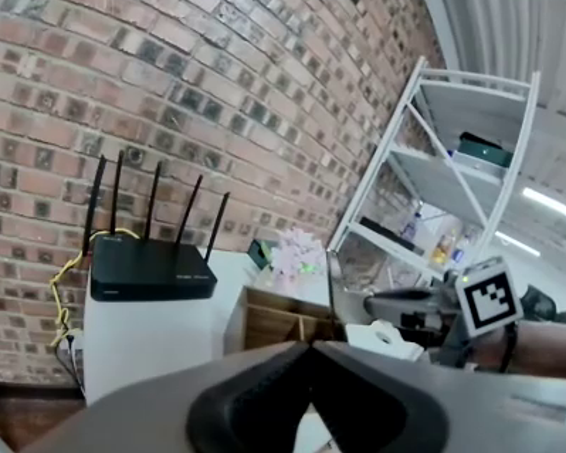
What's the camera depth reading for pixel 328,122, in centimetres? 75.5
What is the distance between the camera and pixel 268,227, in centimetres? 80.4
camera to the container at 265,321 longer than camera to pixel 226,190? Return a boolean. False
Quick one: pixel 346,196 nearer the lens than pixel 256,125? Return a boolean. False
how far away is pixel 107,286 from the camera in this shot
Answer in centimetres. 29.6
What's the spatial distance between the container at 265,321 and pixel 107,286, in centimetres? 27.2
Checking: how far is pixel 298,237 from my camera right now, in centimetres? 54.7
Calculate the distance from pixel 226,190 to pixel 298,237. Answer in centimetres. 27.3
